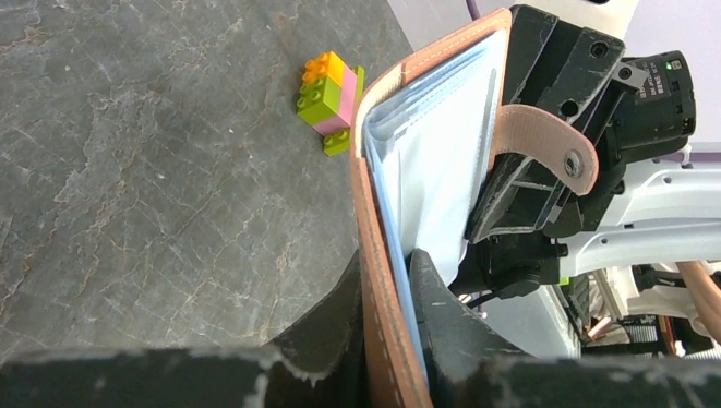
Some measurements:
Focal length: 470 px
Tell me if the surface at (x=146, y=267) is beyond 40 cm from the camera. Write 1 for yes and 0 for no.

0

what is distance of the surface at (x=363, y=321) to the camera
Use centimeters. Reply in plain English.

The range from the camera to the surface at (x=363, y=321) is 8.7 cm.

Roughly how far is the surface at (x=152, y=163) from the surface at (x=343, y=328) in the actual scene, in centimeters? Reply in plain English.

Between the surface at (x=152, y=163) and the surface at (x=343, y=328), the distance is 25.1 cm.

Need depth of the surface at (x=152, y=163) from the camera. Use centimeters. Reply in plain English.

The surface at (x=152, y=163) is at a depth of 29.8 cm.

Find the real distance, not the image one, between the surface at (x=61, y=98) and the surface at (x=146, y=267). Use centimeters. Reply in plain English.

The Euclidean distance from the surface at (x=61, y=98) to the surface at (x=146, y=267) measures 10.2 cm.

The surface at (x=130, y=2) is how far from the camera, in centimeters? Reply in plain English.

From the viewpoint of this photo, the surface at (x=130, y=2) is 31.6 cm away.

Depth to the surface at (x=278, y=127), please. Use centimeters. Reply in plain English.

The camera sees the surface at (x=278, y=127) at a depth of 40.0 cm.

How far does the camera sit from the surface at (x=343, y=328), in centimeters? Reply in plain English.

From the lens, the surface at (x=343, y=328) is about 8.5 cm away.

